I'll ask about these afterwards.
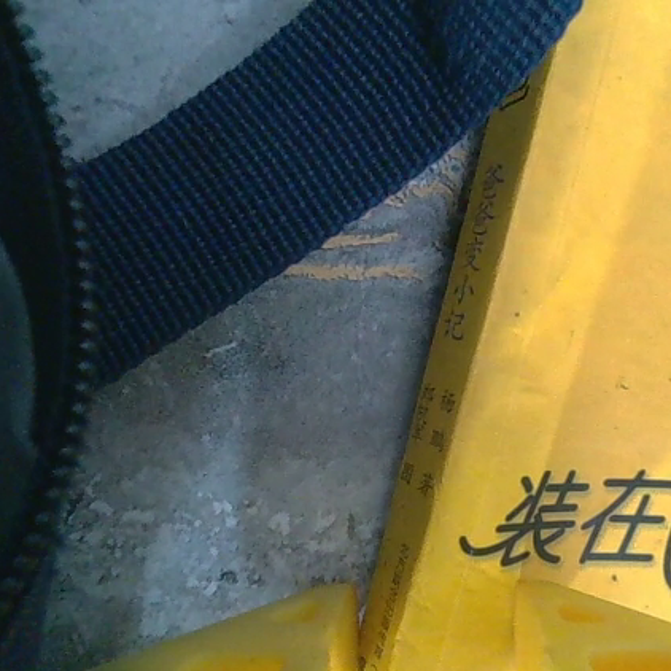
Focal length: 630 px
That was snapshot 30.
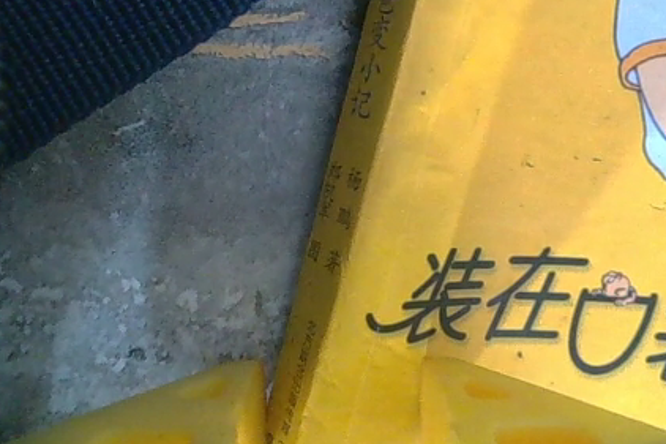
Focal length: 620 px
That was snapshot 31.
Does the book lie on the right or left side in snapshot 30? right
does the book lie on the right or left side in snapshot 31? right
